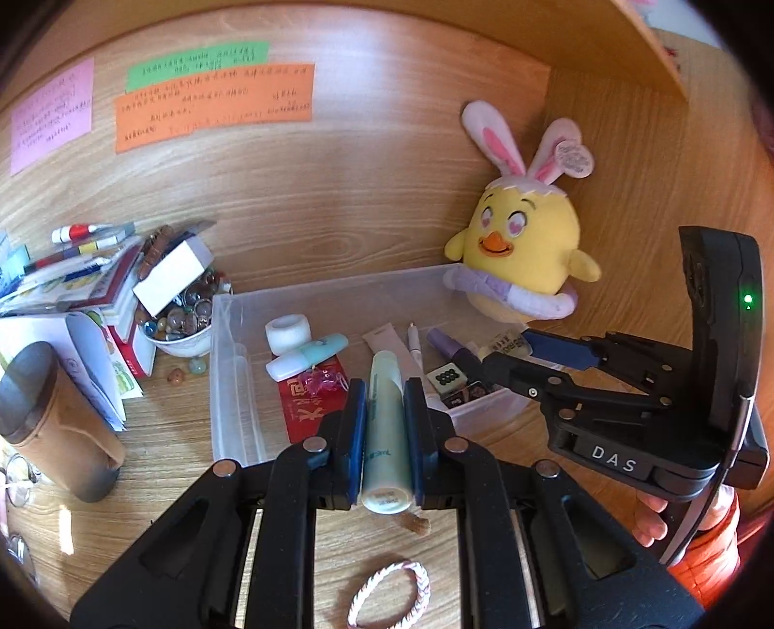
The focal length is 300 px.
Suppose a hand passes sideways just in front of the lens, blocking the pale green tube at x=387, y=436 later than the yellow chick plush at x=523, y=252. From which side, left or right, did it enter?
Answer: right
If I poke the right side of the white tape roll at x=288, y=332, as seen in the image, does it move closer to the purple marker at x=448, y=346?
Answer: no
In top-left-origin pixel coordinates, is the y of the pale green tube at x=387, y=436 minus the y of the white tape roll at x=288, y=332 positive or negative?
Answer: positive
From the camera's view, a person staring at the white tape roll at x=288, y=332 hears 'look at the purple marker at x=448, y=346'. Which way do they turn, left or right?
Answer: right
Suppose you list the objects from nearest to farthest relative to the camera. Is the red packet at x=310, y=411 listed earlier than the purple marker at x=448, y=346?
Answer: yes
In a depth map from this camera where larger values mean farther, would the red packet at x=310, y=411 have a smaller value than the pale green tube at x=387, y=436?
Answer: no
